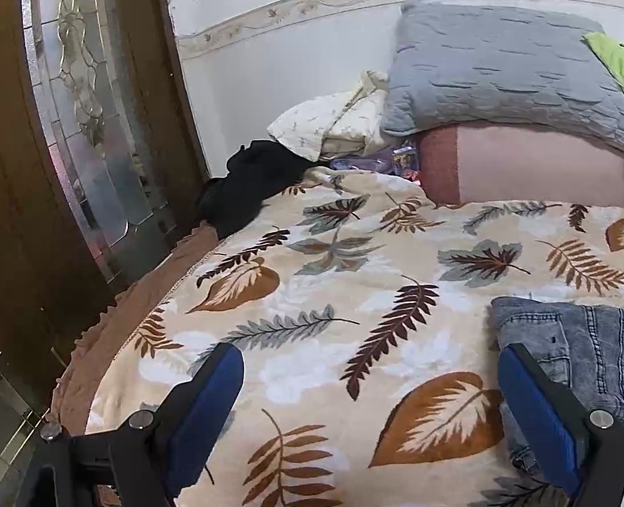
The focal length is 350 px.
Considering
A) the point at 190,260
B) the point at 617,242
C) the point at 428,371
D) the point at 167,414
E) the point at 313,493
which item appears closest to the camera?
the point at 167,414

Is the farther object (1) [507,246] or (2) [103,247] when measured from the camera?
(2) [103,247]

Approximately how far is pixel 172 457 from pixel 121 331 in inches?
22.22

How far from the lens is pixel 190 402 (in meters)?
0.09

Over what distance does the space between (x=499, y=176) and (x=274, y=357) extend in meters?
0.59

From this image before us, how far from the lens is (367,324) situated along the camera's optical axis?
46.3cm

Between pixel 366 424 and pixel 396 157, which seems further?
pixel 396 157

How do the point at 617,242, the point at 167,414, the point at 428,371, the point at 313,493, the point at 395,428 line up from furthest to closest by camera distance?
the point at 617,242, the point at 428,371, the point at 395,428, the point at 313,493, the point at 167,414

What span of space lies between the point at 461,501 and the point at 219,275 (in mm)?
530

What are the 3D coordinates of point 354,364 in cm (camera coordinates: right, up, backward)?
(4.9, -13.5, -40.8)

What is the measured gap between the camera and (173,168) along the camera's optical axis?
120.4 centimetres

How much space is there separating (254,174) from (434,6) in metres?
0.64

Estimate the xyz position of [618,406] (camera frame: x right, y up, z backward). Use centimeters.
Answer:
(26.9, -14.4, -20.2)

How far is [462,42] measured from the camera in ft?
2.12

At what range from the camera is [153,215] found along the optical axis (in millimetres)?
1150

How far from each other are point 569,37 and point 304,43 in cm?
78.1

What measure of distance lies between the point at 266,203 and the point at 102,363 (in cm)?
53.3

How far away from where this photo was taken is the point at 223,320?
1.731 feet

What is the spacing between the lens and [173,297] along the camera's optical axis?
1.940 feet

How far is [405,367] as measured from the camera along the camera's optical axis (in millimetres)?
389

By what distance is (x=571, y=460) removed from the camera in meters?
0.05

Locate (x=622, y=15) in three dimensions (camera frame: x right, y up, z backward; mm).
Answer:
(807, 670, -491)

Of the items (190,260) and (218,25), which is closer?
(190,260)
